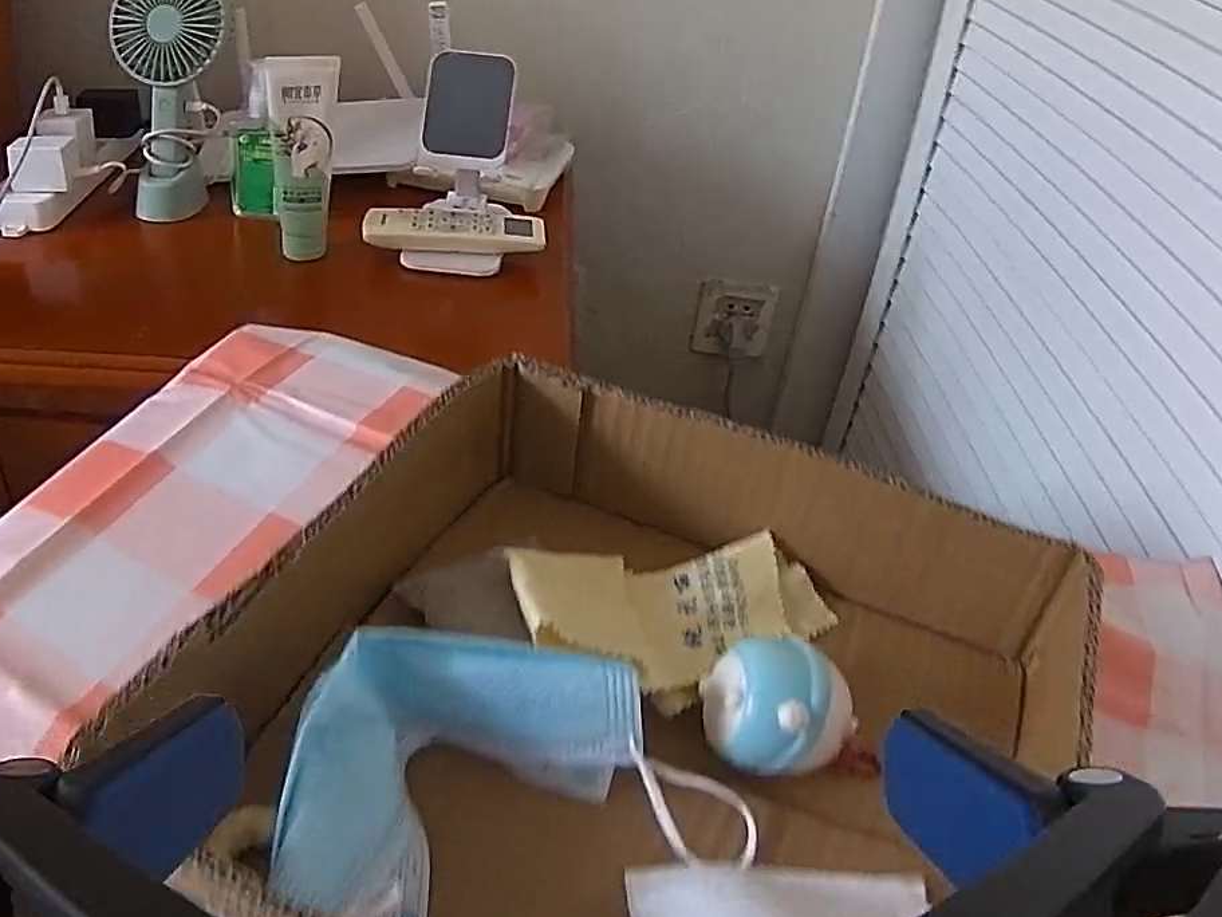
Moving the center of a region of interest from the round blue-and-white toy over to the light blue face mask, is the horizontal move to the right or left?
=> Left
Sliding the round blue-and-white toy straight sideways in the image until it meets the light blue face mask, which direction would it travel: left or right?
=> Left
